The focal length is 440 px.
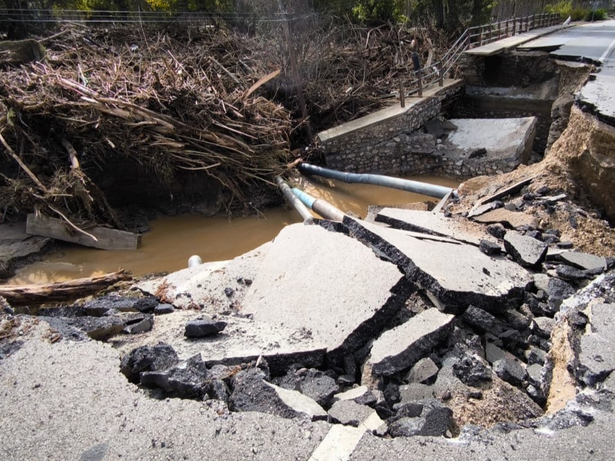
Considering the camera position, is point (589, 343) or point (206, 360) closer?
point (589, 343)

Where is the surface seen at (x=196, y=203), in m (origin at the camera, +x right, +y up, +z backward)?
(-2.31, 0.58, -9.30)

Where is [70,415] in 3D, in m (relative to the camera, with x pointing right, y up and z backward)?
(-1.11, -0.87, -2.11)

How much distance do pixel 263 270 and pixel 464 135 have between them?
8.42 meters

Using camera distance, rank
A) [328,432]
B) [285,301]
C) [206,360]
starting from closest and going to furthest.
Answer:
[328,432] < [206,360] < [285,301]

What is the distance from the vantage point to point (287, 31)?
989cm

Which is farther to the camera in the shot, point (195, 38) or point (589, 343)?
point (195, 38)

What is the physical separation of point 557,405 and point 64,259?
24.8 ft

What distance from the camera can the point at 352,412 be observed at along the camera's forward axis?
218cm

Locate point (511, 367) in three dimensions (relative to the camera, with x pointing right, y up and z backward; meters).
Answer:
(1.26, -0.84, -2.61)

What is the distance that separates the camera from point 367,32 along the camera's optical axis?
15.1m

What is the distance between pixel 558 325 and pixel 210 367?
2.11 m

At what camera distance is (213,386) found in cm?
230

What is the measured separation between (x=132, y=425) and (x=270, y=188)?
24.8ft

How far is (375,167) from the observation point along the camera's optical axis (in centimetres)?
1051

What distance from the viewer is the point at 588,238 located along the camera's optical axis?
14.4 ft

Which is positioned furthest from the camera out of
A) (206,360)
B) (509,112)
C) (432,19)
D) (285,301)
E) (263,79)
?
(432,19)

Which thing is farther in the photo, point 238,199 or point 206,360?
point 238,199

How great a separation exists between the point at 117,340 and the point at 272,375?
3.74 ft

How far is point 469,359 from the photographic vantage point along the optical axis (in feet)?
8.55

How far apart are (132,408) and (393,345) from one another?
5.04 ft

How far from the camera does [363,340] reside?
291 cm

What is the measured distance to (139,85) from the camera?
9.11 meters
